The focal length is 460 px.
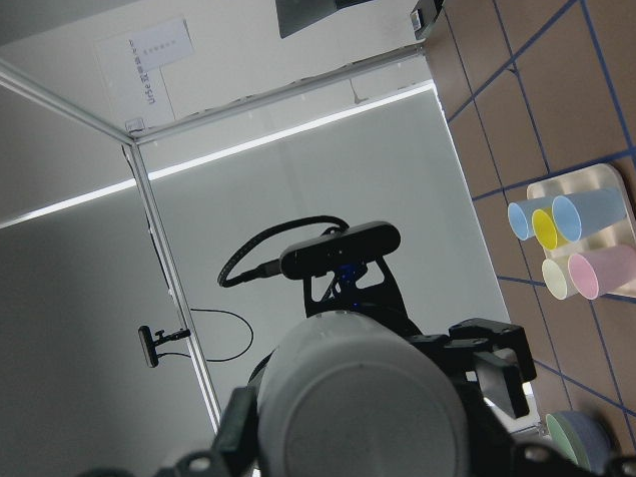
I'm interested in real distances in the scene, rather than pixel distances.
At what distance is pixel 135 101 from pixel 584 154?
232.7 centimetres

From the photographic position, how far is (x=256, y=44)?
2467 mm

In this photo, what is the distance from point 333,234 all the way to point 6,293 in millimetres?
2692

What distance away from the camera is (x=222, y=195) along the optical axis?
242.7cm

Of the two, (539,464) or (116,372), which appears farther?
(116,372)

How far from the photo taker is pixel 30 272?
2.427 metres

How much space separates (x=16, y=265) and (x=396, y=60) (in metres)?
2.197

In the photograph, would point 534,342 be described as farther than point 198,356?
No

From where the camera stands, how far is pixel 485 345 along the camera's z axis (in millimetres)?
238

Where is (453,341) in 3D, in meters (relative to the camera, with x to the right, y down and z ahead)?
(0.074, 0.057, 0.254)

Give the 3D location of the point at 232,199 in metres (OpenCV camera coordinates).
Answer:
(-0.445, -0.202, 2.425)

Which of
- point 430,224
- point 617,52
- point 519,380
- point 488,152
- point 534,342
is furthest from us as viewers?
point 430,224

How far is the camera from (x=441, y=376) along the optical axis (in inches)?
5.68

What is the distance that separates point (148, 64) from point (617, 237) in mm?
2426

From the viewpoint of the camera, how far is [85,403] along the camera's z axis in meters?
2.437

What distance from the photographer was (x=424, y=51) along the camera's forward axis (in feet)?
4.501

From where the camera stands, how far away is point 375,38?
2438 mm

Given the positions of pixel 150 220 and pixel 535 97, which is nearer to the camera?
pixel 535 97

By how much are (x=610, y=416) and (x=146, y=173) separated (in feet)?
4.388

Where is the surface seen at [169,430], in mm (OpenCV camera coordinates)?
(-771, 998, 2419)

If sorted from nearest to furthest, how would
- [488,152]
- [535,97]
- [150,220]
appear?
1. [535,97]
2. [488,152]
3. [150,220]

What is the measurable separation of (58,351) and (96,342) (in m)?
0.212

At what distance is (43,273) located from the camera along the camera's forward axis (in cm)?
242.4
